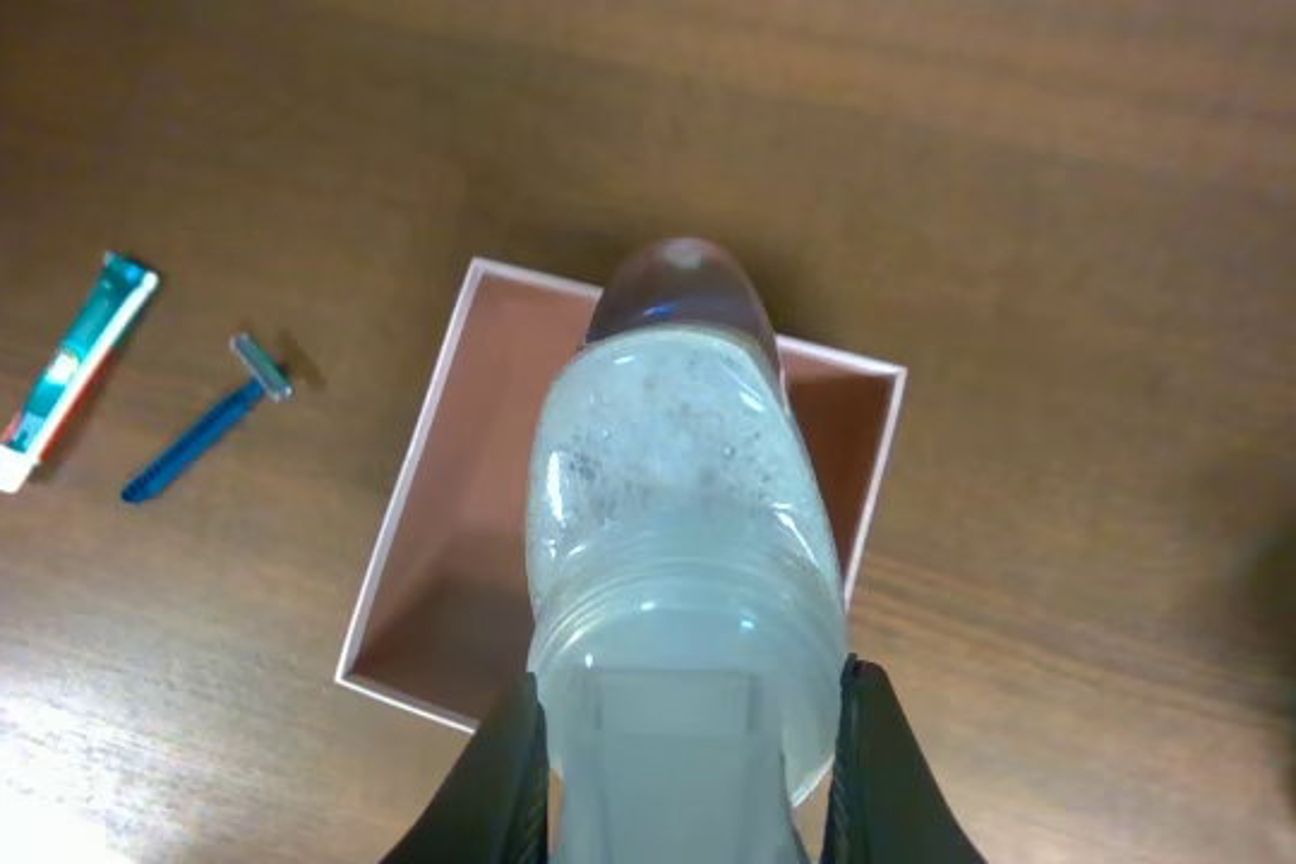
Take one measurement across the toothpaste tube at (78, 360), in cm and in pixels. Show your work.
Actual size ≈ 14.8 cm
Edges: (3, 491), (135, 263)
Size in the image = √((135 − 3)² + (491 − 263)²) = 263 px
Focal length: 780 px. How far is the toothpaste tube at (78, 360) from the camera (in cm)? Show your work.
Depth = focal length × actual size / size in the image = 780 × 14.8 / 263 = 43.9 cm
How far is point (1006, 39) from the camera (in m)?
0.432
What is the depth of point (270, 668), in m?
0.420
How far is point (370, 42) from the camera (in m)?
0.471
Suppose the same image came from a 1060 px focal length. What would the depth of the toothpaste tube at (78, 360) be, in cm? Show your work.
Depth = focal length × actual size / size in the image = 1060 × 14.8 / 263 = 59.7 cm
